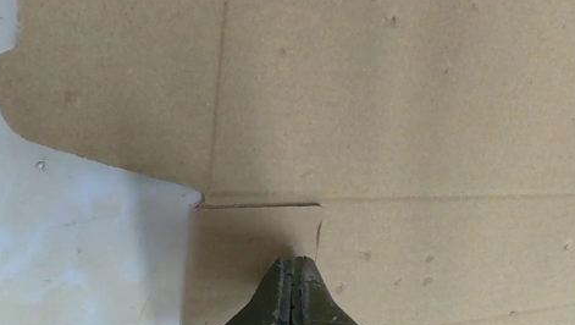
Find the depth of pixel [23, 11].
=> 4.3 in
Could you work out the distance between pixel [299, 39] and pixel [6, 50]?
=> 2.6 in
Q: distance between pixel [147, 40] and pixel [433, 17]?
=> 3.2 in
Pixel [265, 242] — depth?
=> 5.8 in
